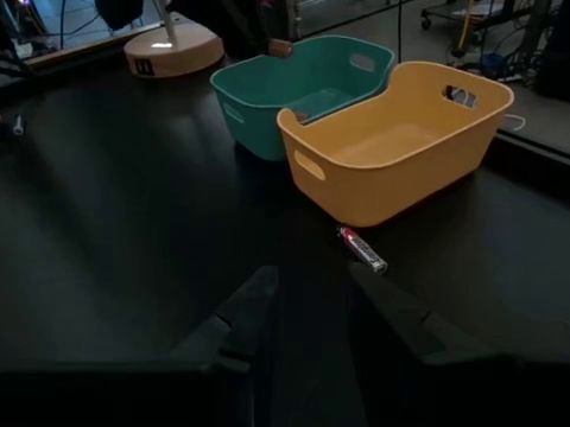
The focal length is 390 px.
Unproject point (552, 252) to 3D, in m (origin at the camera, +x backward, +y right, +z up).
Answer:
(-0.244, 0.165, -0.024)

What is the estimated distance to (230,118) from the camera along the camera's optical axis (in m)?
0.329

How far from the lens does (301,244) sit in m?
0.265

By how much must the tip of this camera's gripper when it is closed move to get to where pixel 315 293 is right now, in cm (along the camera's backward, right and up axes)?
(-12.4, 1.2, -2.9)

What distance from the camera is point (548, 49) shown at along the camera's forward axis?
1.966 metres

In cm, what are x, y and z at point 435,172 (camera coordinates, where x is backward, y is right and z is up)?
(-26.3, 10.0, 2.7)

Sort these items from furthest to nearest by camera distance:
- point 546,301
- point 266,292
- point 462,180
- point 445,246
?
point 462,180
point 445,246
point 546,301
point 266,292

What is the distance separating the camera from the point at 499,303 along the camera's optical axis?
8.64 inches

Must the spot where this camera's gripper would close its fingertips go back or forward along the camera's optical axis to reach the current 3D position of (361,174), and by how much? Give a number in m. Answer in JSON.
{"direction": "forward", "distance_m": 0.121}

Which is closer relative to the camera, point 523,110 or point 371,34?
point 523,110

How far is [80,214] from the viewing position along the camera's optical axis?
310 mm

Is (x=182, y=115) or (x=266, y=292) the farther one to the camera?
(x=182, y=115)

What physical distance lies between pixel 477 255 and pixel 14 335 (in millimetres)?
290

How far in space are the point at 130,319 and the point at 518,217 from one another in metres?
0.263

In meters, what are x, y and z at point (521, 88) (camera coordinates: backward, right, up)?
(-2.146, 1.289, 0.683)

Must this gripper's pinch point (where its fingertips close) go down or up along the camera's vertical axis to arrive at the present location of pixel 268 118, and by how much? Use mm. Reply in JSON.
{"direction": "up", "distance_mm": 93}

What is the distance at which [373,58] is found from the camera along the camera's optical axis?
371 mm

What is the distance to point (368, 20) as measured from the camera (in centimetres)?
326.1

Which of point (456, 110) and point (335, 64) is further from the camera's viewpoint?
point (335, 64)

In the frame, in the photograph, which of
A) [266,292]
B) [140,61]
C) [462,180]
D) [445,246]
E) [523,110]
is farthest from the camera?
[523,110]

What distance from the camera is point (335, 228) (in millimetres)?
274

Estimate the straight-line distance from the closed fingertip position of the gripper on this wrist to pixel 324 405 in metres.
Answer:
0.104

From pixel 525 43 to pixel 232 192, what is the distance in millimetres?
2519

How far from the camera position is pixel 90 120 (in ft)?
1.452

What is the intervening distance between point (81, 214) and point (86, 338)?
0.414 feet

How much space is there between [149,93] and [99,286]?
1.034ft

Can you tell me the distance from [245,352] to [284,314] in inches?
6.55
